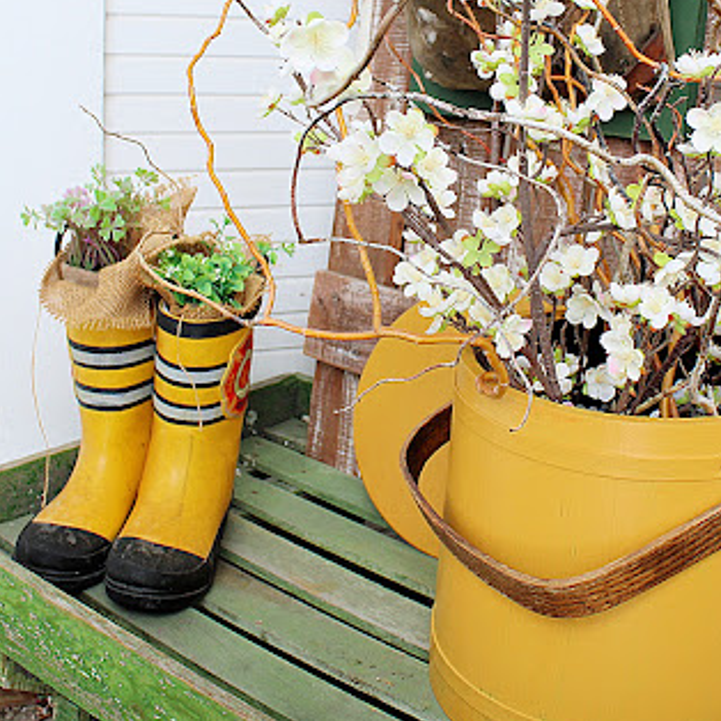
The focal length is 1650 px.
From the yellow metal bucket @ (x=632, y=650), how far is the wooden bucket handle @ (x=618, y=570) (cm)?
~8 cm.
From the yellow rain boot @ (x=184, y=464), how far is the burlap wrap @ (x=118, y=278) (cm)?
~18 cm.
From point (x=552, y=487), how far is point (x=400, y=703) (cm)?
~27 cm.
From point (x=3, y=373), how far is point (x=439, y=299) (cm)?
~72 cm.
